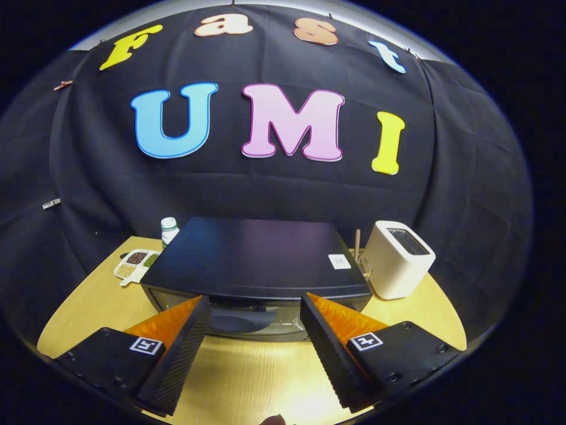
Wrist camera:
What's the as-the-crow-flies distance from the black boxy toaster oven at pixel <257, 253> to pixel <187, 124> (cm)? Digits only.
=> 56.1
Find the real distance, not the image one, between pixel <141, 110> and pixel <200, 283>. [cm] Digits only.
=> 71.5
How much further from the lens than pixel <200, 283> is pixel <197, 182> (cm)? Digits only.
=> 41.6
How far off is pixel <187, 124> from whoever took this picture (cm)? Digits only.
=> 54.0
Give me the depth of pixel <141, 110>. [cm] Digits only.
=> 46.5
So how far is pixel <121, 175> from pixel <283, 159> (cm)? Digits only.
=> 63.7
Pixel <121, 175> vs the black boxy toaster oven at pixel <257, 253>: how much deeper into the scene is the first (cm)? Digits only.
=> 24.2
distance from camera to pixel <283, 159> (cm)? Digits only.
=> 65.9
